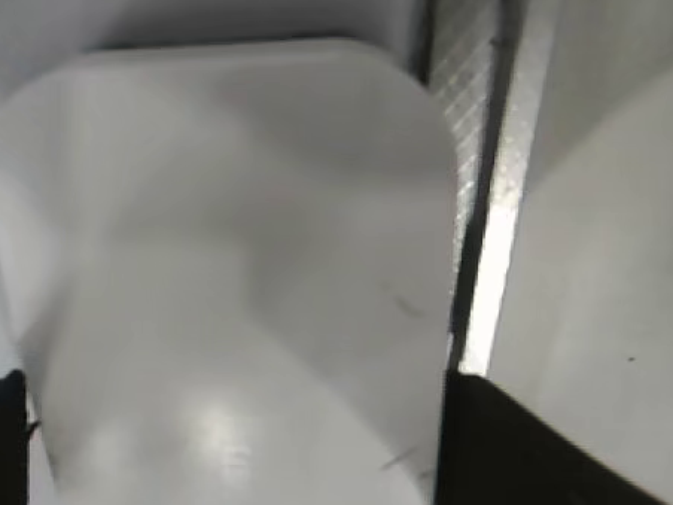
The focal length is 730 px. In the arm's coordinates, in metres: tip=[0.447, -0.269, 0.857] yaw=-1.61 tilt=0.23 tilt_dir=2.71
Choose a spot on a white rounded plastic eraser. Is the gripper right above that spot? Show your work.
White rounded plastic eraser: at (233, 315)
Where the gripper would land: (228, 424)
Error right in the picture ≈ 0.001 m
Error up in the picture ≈ 0.023 m
Picture right, in the arm's axes = (cos(yaw), sin(yaw)) = (cos(-1.61), sin(-1.61)) = (-0.039, -0.999)
Picture up, in the arm's axes = (-sin(yaw), cos(yaw)) = (0.999, -0.039)
Move = error right × picture right + error up × picture up = 0.001 × (-0.039, -0.999) + 0.023 × (0.999, -0.039) = (0.023, -0.002) m
Target = tip + move = (0.447, -0.269) + (0.023, -0.002) = (0.470, -0.271) m
Distance to move = √(0.023² + (-0.002)²) = 0.023 m
Lined up (within 0.02 m)? 0.023 ≥ 0.02, so no
